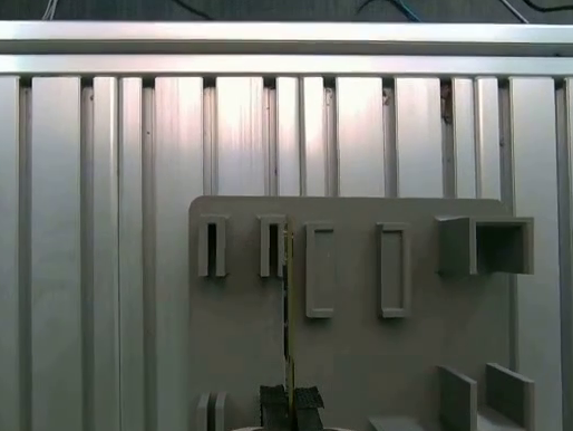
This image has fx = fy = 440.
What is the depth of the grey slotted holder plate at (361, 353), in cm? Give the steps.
Actual size ≈ 20.7 cm
Edges: (189, 330), (508, 334)
Size in the image = √((508 - 189)² + (334 - 330)²) = 319 px
Distance from the camera = focal length · actual size / size in the image = 440 · 20.7 / 319 = 28.6 cm
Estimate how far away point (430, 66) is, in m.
0.296
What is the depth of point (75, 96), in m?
0.286
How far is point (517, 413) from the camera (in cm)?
25.5
